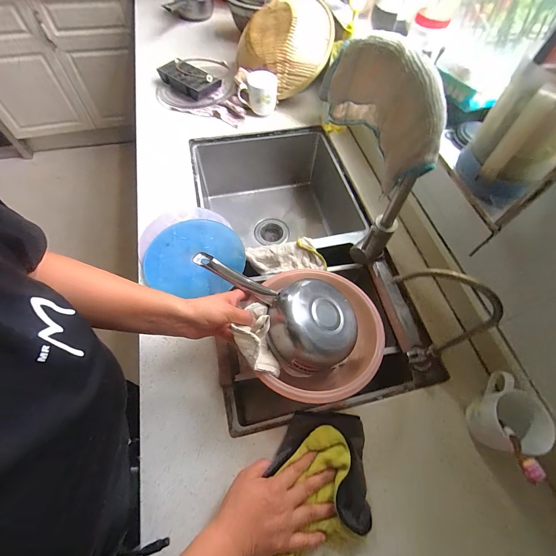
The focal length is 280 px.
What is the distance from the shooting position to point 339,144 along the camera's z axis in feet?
2.624

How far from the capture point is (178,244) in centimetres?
58.2

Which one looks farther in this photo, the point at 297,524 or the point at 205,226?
the point at 205,226

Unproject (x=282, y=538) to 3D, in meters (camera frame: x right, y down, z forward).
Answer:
(0.005, 0.314, 0.340)

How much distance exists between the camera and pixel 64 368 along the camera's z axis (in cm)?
21.3

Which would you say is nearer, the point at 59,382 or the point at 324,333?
the point at 59,382

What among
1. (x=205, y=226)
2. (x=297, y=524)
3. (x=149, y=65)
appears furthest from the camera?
(x=149, y=65)

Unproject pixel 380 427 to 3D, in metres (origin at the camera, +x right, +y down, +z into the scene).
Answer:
(0.169, 0.246, 0.464)

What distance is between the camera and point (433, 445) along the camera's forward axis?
43.9 cm

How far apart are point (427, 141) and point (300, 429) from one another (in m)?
0.449

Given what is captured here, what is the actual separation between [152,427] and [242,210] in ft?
2.166

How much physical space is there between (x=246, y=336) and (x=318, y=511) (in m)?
0.250

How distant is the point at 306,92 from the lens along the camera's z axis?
2.583ft

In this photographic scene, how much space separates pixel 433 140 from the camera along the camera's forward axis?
37.8 centimetres

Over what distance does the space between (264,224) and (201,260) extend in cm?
44.5

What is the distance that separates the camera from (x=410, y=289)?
56.9 cm

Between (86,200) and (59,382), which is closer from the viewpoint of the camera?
(59,382)

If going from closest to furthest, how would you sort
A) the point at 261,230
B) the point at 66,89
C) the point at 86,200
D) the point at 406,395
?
the point at 406,395 → the point at 261,230 → the point at 66,89 → the point at 86,200

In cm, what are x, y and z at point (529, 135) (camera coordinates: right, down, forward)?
(32.6, -18.5, 36.9)

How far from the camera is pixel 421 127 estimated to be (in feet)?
1.228

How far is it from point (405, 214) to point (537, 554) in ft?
1.846

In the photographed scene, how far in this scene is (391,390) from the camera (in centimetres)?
48.8

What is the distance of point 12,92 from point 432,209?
1912 millimetres
